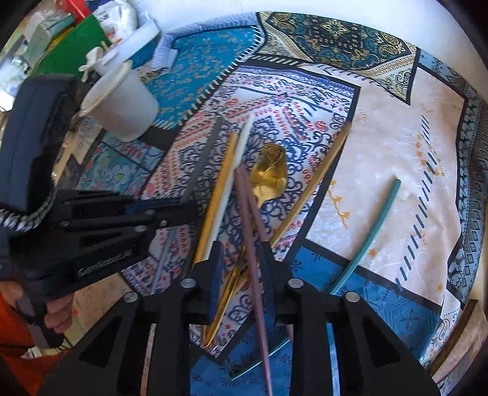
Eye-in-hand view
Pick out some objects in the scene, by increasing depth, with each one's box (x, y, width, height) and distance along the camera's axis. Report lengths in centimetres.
1. green stick: [329, 179, 72, 116], 12.4 cm
2. purple stick: [238, 163, 55, 180], 13.9 cm
3. purple stick: [235, 167, 37, 229], 14.8 cm
4. gold spoon: [202, 143, 86, 205], 15.1 cm
5. yellow wooden stick: [193, 133, 45, 133], 15.3 cm
6. white stick: [204, 113, 50, 147], 16.2 cm
7. white plastic cup: [78, 60, 81, 82], 17.0 cm

